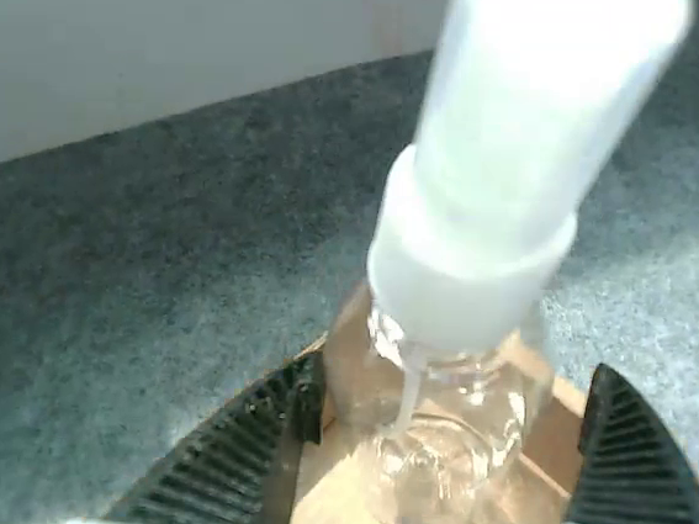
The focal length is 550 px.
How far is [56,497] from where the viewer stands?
17.5cm

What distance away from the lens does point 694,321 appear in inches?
7.49

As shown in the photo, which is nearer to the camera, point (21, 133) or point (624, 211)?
point (624, 211)

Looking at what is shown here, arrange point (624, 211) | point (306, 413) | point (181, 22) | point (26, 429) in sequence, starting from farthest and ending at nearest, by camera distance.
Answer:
point (181, 22), point (624, 211), point (26, 429), point (306, 413)

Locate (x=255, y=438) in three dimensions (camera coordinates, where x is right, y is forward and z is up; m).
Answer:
(-0.016, 0.097, -0.030)

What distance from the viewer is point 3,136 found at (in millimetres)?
255

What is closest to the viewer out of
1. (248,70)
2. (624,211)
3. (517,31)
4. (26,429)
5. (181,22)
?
(517,31)

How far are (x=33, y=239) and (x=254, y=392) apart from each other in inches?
6.74

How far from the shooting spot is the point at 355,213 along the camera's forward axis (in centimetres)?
22.9

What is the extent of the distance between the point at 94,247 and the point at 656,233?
222mm

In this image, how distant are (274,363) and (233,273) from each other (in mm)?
42

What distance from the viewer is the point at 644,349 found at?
186 mm

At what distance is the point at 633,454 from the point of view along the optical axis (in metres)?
0.090

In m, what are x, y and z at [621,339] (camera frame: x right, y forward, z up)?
(0.094, 0.189, -0.027)

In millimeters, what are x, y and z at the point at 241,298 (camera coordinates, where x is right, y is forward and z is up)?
(-40, 210, -14)

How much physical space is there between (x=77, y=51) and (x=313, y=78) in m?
0.104

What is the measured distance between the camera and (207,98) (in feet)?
0.890

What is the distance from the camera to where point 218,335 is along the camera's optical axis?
0.663ft

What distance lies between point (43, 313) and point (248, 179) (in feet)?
0.308

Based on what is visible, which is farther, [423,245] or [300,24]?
[300,24]

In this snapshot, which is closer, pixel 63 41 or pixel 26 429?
pixel 26 429

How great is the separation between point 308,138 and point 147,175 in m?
0.073

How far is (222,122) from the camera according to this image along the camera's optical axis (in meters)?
0.265
